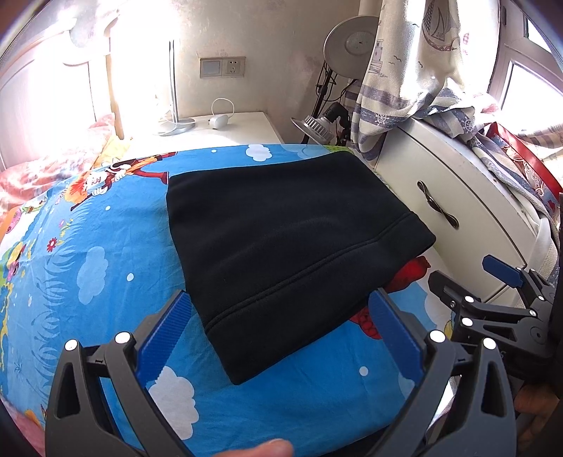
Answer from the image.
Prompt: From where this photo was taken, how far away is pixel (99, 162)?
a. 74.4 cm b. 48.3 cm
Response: b.

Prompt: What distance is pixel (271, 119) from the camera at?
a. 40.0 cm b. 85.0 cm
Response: b.

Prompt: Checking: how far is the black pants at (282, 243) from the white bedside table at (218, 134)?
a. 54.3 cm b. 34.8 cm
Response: a.

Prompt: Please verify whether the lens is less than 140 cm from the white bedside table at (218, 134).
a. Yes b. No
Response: a.

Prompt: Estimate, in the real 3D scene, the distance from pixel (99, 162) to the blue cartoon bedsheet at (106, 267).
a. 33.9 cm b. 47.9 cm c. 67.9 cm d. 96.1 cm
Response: b.

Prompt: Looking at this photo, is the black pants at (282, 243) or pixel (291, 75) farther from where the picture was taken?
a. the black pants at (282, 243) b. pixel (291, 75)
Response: b.

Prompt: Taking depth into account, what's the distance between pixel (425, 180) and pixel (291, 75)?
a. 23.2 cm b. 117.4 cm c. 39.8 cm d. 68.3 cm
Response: d.

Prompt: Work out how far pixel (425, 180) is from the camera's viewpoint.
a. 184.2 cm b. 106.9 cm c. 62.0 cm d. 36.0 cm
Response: d.

